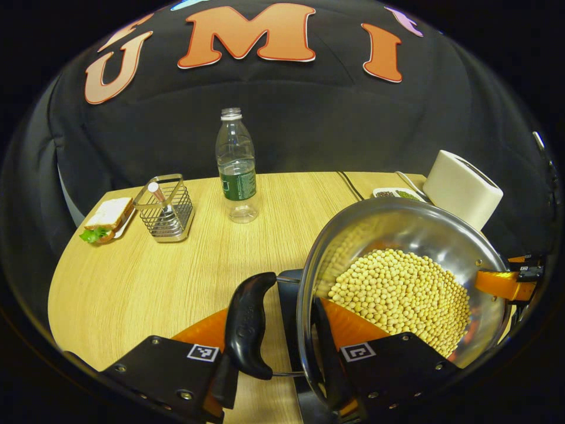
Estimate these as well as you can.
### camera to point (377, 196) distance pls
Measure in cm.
It's roughly 36.1 cm from the lens.

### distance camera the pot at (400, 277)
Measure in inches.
Roughly 7.2 in.

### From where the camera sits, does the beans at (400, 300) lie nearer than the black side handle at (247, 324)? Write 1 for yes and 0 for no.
0

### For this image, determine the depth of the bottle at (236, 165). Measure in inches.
Approximately 10.2 in.

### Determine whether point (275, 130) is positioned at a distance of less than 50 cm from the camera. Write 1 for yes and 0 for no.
1

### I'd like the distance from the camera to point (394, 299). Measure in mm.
Maybe 158 mm.

